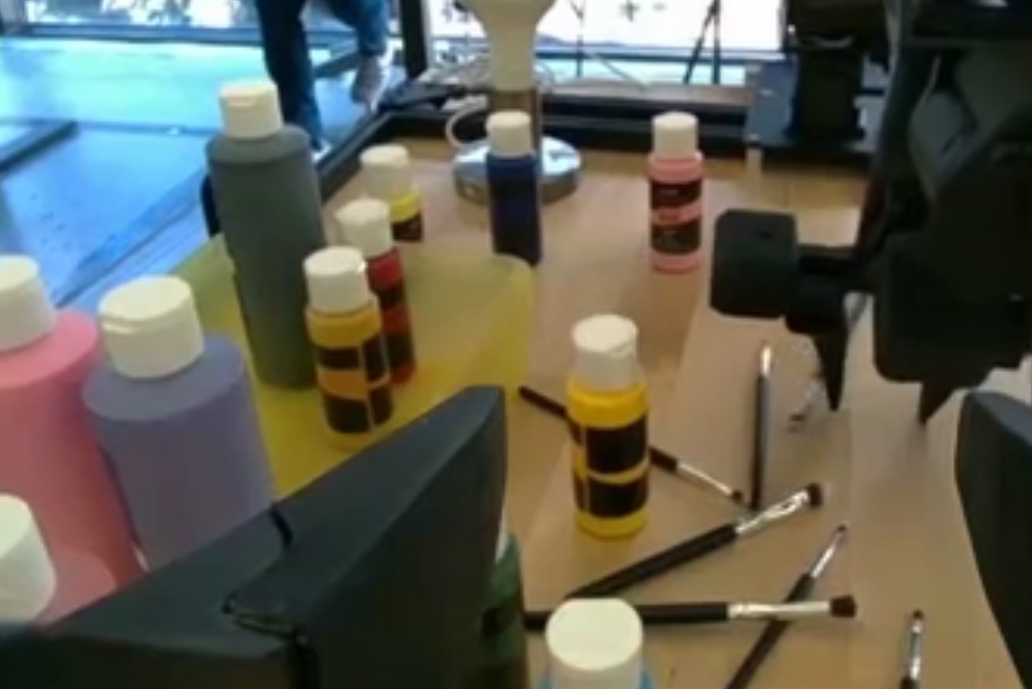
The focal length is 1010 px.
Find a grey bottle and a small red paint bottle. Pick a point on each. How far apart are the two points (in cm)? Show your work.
Grey bottle: at (263, 163), depth ≈ 48.2 cm
Small red paint bottle: at (366, 213), depth ≈ 50.8 cm
Gap across the image ≈ 4.8 cm
Depth gap = 50.8 - 48.2 = 2.6 cm
Total distance = √(gap across the image² + depth gap²) = √(4.8² + 2.6²) = 5.5 cm
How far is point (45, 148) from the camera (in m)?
2.98
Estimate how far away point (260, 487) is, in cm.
34.4
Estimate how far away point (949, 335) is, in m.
0.39
